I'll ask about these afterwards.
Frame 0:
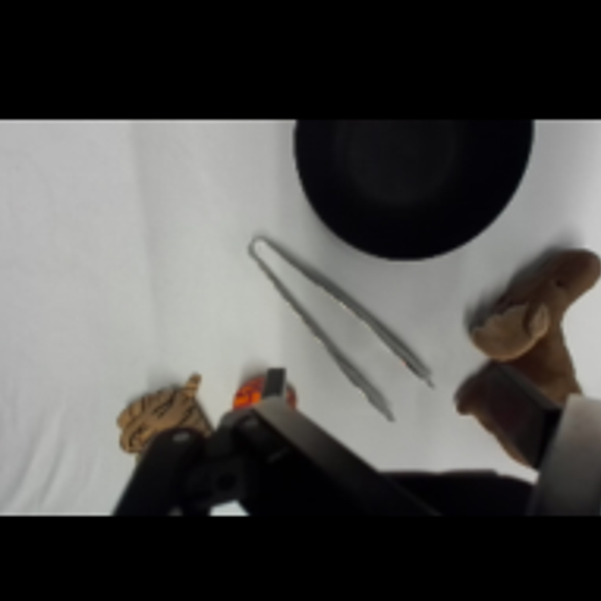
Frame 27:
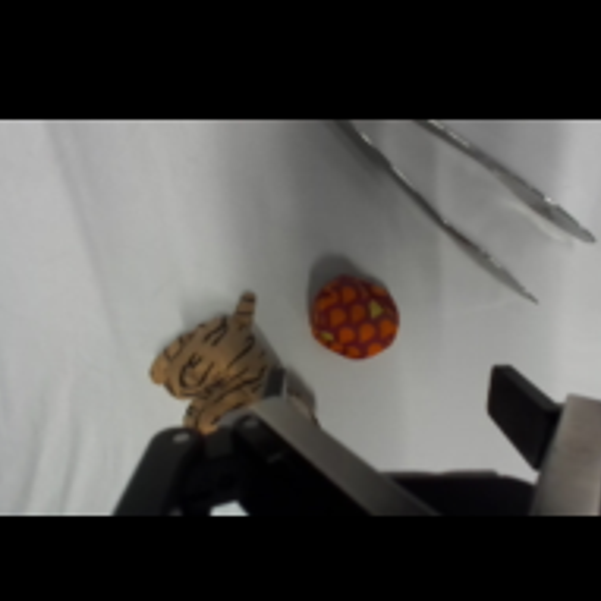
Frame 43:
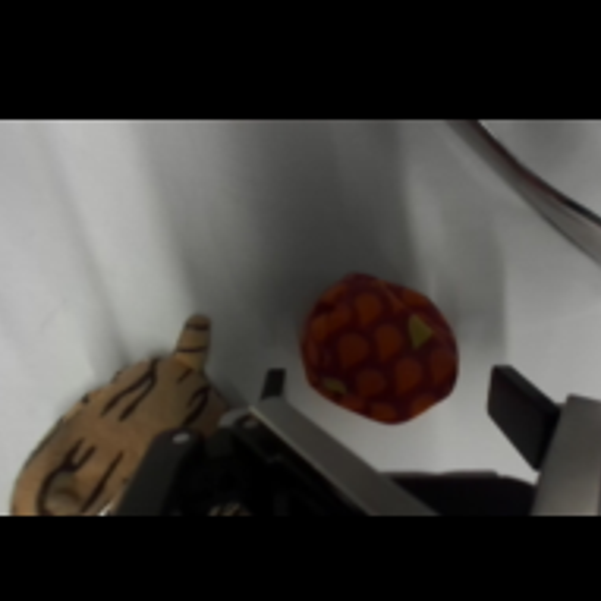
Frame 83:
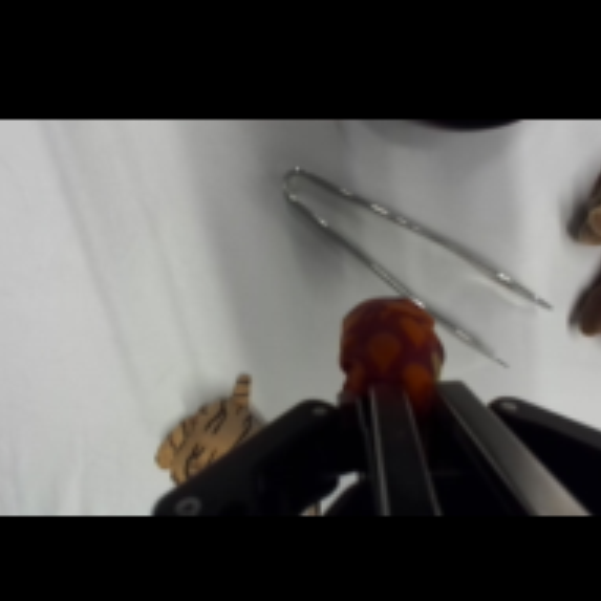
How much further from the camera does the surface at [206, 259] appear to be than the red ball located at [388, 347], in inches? Close to 7.4 in.
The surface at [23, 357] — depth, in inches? Its depth is about 12.8 in.
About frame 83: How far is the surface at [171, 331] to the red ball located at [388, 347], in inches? Straight line: 9.5 in.
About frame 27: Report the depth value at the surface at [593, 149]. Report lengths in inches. 10.8 in or so.
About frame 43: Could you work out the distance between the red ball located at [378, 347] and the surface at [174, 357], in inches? Approximately 3.6 in.
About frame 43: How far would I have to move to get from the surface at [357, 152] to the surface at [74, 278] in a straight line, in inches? Best guess: 5.5 in.
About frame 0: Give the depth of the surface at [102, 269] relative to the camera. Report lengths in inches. Somewhere near 15.9 in.
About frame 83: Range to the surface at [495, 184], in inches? That's 11.9 in.
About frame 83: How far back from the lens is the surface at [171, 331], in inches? Somewhere near 12.7 in.
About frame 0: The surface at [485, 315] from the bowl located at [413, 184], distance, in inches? It comes to 5.9 in.
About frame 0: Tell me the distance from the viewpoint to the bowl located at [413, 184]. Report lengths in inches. Close to 13.8 in.
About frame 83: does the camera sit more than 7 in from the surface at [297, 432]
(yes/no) no
